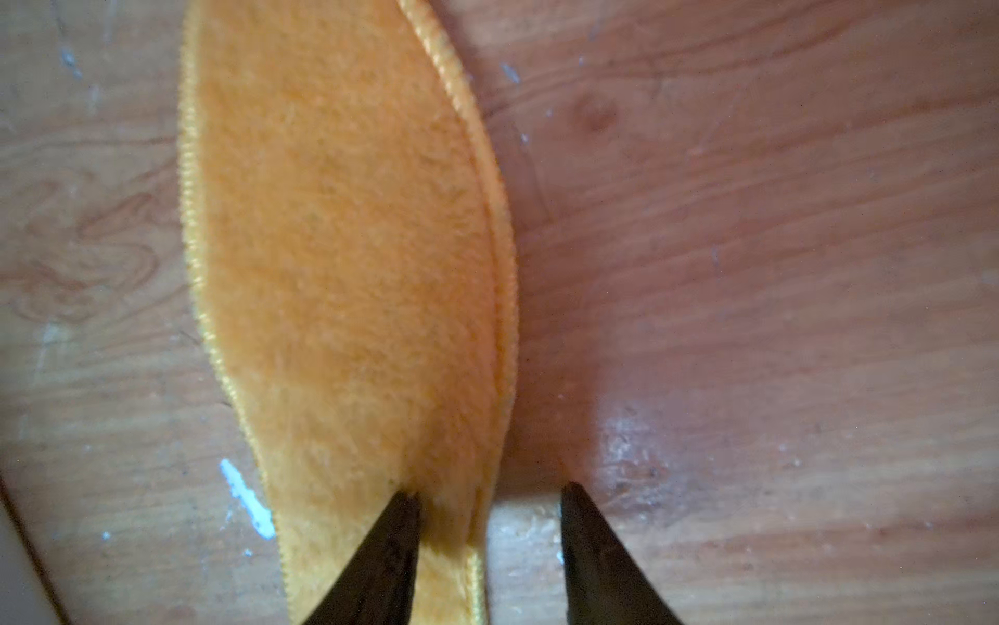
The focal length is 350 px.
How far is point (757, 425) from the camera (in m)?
0.092
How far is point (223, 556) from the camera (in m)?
0.107
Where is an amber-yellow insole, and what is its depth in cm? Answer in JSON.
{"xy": [348, 235], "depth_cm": 8.5}
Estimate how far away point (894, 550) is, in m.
0.096
